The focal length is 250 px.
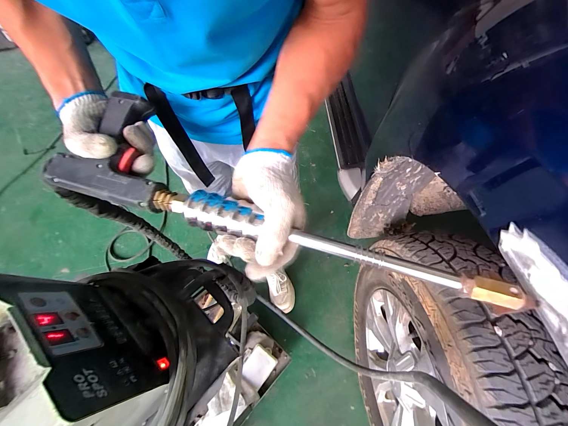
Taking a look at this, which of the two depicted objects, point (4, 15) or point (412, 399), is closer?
point (4, 15)

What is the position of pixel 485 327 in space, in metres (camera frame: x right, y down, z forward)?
(0.307, 0.175, 0.389)

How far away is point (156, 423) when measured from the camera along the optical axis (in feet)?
1.086

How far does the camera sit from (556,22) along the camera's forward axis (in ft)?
1.697

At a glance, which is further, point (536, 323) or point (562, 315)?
point (536, 323)

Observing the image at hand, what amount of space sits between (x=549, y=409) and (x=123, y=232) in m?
1.503

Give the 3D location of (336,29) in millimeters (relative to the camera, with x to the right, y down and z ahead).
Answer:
(63, -220, 305)

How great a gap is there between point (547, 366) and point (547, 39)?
604 mm

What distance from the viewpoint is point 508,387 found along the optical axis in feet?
1.133

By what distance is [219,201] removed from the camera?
0.290 meters

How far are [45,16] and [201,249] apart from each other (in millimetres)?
991

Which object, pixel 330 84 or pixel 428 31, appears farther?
pixel 428 31

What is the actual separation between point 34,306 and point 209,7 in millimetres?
371

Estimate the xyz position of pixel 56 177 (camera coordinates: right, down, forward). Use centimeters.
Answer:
(-29.8, -4.7, 33.4)

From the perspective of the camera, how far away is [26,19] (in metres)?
0.312

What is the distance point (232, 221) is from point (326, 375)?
0.912 meters

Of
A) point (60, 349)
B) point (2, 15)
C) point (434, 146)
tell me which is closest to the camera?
point (60, 349)

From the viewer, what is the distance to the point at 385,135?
2.683 feet

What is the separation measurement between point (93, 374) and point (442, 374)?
50.2 centimetres

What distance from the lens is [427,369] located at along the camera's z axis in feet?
1.609

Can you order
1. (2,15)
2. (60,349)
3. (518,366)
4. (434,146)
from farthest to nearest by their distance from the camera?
(434,146) → (518,366) → (2,15) → (60,349)

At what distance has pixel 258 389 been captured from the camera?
79.4 cm

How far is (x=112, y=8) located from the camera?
22.4 cm
